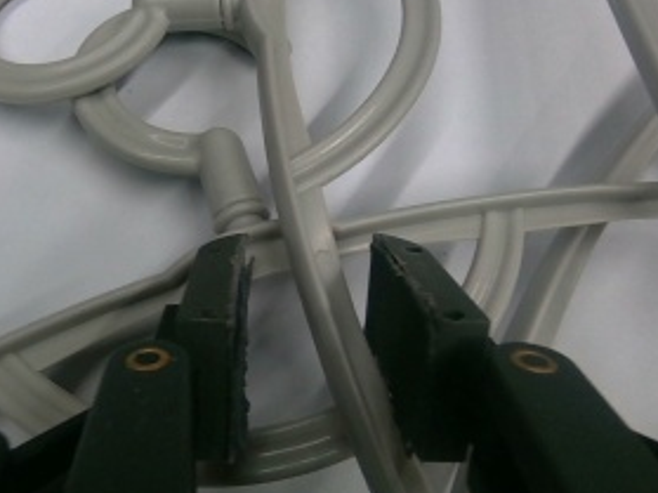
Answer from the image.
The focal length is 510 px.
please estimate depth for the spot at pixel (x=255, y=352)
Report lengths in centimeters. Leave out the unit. 12.2
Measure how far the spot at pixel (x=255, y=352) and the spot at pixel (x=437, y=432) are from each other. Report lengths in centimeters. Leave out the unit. 5.6
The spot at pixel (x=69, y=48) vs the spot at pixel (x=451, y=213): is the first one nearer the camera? no
